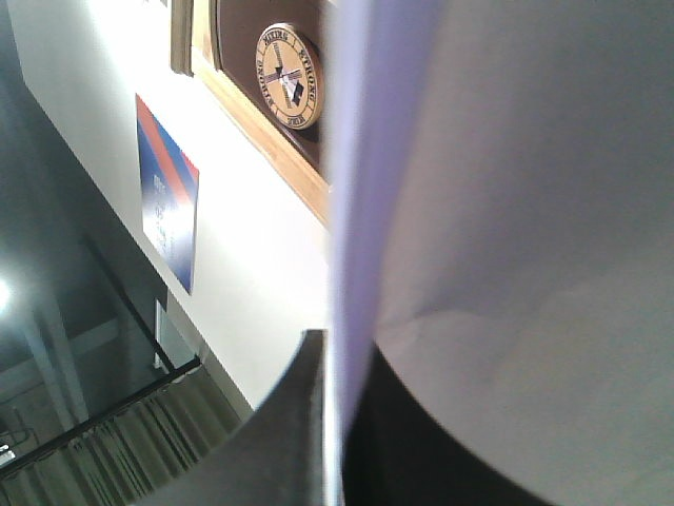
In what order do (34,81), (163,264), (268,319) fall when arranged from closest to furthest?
(268,319) → (163,264) → (34,81)

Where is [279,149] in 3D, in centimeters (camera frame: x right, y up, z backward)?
(-9.6, 15.1, -90.1)

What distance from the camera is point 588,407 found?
1.140 ft

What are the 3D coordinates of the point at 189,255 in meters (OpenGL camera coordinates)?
(-0.417, -0.055, -1.488)

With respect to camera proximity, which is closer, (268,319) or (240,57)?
(240,57)

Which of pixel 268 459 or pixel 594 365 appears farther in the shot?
pixel 594 365

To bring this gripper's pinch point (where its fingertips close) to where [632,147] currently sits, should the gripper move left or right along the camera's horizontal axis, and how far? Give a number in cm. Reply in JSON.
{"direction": "right", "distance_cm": 15.1}

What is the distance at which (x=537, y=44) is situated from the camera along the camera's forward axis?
0.281 meters

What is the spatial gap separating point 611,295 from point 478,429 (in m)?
0.157

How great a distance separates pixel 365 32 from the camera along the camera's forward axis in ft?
0.842

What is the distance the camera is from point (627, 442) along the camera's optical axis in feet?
1.110

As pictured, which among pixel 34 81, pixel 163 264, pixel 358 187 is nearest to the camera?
pixel 358 187

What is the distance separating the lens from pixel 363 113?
0.241 meters

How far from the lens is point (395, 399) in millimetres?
89

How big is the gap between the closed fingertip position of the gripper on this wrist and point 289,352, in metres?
1.126

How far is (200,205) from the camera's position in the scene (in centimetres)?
127.2

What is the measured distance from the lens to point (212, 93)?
1013 millimetres

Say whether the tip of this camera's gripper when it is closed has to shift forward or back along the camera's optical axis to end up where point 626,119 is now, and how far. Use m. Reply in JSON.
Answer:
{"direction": "forward", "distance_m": 0.145}

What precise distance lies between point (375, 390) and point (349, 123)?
0.219m

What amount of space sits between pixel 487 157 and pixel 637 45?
9.4cm

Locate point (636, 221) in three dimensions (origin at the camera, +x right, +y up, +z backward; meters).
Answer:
(0.160, 0.008, -0.278)

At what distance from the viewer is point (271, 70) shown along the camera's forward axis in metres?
0.815

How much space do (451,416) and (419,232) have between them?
0.148 meters

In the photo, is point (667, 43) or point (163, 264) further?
point (163, 264)

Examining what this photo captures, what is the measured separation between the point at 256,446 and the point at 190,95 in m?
1.111

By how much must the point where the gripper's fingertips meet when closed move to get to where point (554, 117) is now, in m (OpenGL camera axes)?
(0.120, 0.095, -0.166)

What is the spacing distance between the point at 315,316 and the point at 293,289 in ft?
0.250
